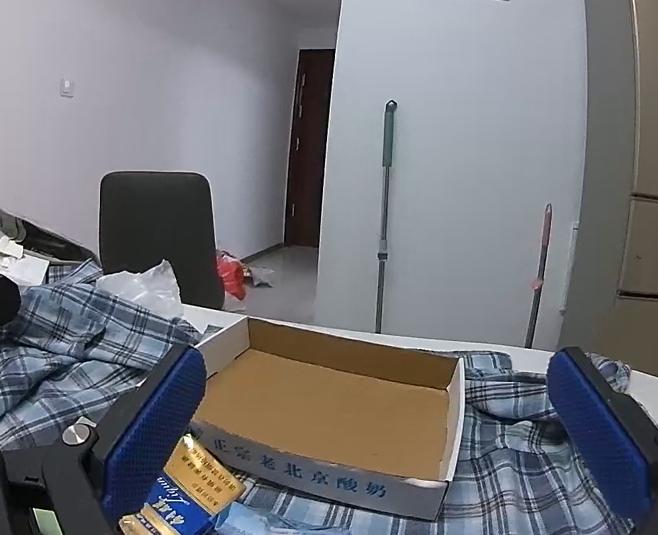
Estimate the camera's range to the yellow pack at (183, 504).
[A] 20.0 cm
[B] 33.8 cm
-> A
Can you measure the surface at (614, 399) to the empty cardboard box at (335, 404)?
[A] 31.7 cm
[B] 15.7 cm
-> A
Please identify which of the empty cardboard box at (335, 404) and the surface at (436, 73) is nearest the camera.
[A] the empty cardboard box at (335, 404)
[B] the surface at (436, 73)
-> A
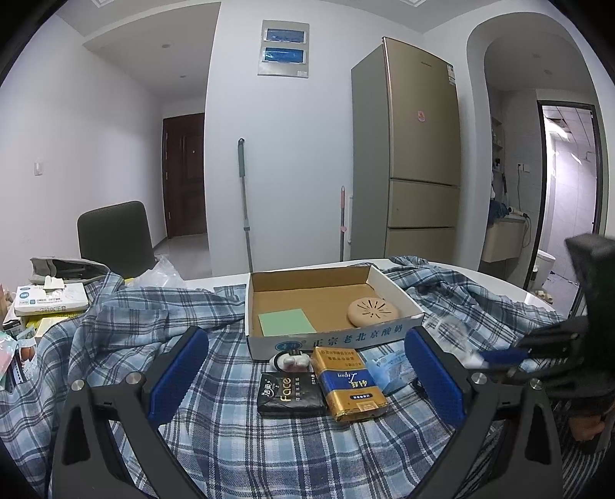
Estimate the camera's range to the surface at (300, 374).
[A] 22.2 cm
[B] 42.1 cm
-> A
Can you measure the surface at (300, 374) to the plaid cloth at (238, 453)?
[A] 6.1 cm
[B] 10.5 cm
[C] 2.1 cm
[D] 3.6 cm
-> B
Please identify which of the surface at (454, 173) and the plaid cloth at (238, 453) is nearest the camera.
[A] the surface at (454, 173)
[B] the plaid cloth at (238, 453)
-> B
